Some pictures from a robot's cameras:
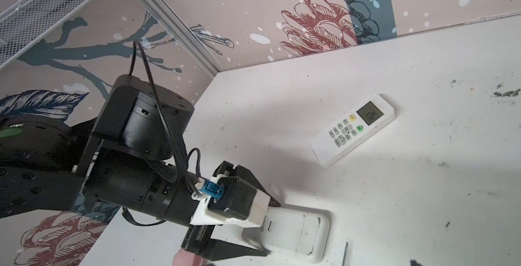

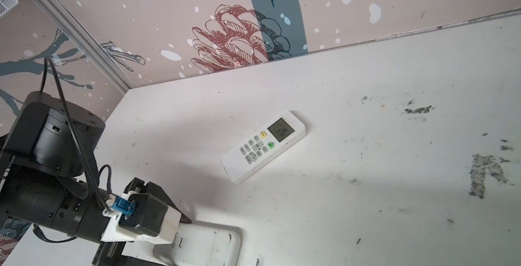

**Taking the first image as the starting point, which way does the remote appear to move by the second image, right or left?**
left

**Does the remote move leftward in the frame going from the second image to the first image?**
no

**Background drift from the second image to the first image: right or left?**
right

